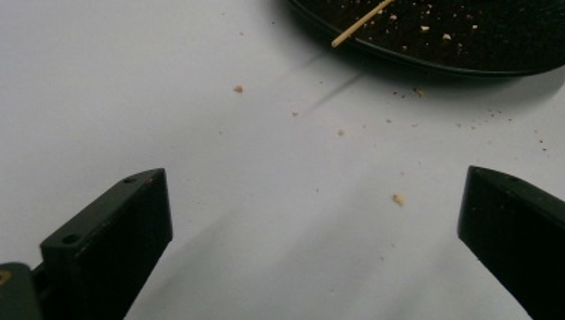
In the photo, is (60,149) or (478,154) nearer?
(60,149)

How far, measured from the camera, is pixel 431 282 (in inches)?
4.57

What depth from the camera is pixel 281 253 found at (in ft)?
0.384

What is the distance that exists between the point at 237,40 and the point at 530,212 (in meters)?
0.164

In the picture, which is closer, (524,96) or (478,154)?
(478,154)

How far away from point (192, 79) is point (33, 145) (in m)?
0.076

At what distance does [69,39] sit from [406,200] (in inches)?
7.61

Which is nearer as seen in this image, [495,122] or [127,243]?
[127,243]

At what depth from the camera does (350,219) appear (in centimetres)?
12.8

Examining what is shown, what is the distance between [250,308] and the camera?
0.105 m

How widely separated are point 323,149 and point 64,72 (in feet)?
0.444

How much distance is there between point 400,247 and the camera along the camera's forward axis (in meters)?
0.123

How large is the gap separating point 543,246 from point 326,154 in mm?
88

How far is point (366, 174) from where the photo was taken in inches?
5.55

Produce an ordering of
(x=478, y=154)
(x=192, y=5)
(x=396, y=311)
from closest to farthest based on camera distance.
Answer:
(x=396, y=311), (x=478, y=154), (x=192, y=5)

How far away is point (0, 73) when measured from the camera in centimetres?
15.6

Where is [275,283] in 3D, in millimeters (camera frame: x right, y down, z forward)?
(-2, 43, 111)

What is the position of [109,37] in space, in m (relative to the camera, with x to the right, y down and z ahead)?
(-0.097, -0.068, 0.179)

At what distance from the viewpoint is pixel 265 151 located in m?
0.144

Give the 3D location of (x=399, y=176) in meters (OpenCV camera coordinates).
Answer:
(0.052, 0.007, 0.142)

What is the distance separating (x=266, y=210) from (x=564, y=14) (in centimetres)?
22.8

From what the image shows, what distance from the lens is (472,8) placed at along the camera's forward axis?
0.217 m

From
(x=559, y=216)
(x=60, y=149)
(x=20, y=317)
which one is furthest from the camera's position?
(x=60, y=149)
